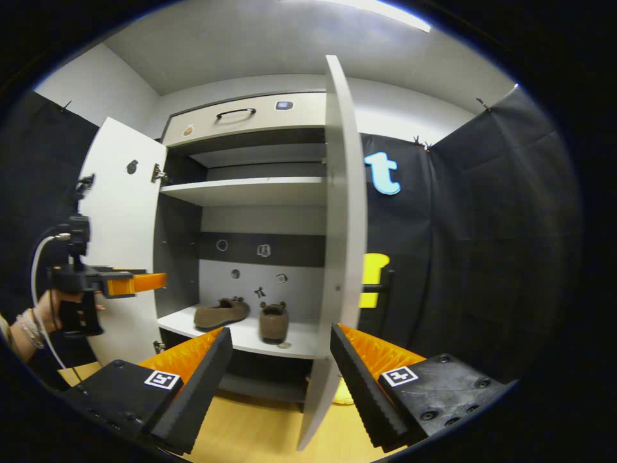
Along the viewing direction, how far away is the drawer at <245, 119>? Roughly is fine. 0.46 m
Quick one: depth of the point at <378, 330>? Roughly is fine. 0.94 m
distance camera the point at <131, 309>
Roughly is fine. 0.34 m
